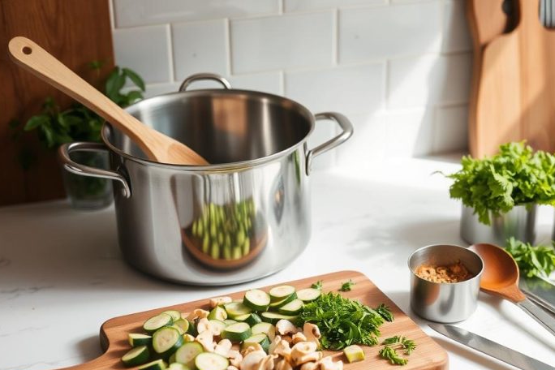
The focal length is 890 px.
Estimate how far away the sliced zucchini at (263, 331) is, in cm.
113.3
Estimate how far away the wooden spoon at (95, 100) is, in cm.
121.2
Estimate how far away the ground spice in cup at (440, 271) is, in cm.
124.4
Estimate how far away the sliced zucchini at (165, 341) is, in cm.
108.4
